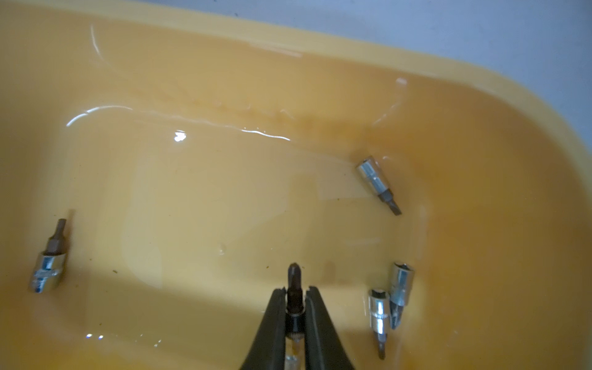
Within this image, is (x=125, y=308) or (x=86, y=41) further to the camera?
(x=125, y=308)

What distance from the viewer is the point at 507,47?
116mm

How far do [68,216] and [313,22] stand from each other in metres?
0.182

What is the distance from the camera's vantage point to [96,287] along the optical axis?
12.3 centimetres

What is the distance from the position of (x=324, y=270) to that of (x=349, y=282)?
15mm

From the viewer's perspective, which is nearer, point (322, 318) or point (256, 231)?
point (322, 318)

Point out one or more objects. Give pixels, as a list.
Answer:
- yellow box (288, 80)

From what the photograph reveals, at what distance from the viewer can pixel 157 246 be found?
0.398 feet

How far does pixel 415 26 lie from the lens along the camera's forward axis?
11.9 centimetres

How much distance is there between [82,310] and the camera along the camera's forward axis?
124 mm

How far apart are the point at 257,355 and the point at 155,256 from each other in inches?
3.64

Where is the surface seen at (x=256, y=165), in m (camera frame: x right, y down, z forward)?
(-0.021, -0.008, 0.118)

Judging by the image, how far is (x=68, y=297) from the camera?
0.124 m

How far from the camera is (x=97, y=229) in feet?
0.404

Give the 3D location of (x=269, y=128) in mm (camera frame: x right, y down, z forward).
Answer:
(-13, -27, 114)

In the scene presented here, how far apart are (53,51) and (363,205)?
0.492ft

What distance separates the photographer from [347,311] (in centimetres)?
11.5
